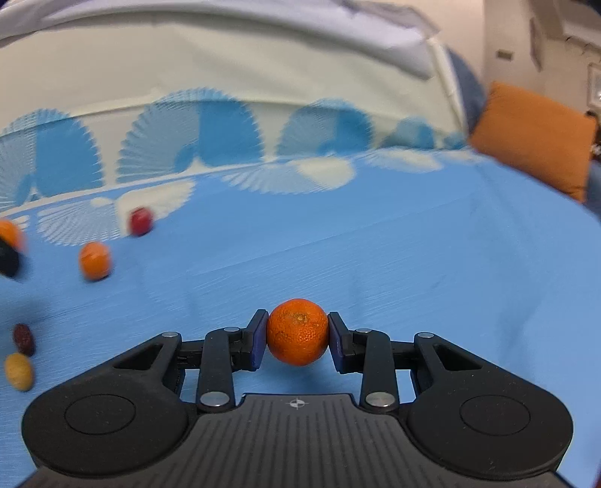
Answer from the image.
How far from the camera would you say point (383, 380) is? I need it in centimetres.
6.5 cm.
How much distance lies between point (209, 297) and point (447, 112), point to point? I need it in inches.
38.8 in.
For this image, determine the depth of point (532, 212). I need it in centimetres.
43.1 cm.
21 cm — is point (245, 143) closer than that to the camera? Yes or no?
No.
